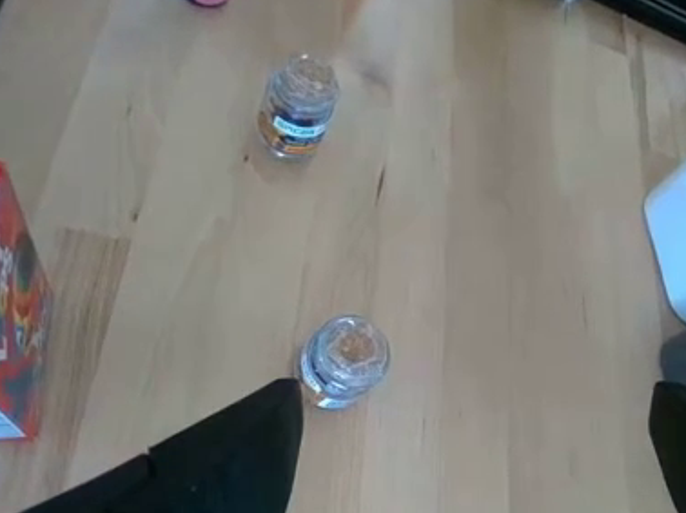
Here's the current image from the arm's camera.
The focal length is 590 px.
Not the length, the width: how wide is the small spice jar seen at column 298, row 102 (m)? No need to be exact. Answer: 0.04 meters
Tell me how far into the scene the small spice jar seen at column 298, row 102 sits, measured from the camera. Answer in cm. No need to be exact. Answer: 33 centimeters
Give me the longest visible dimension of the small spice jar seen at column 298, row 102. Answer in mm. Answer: 63 millimeters
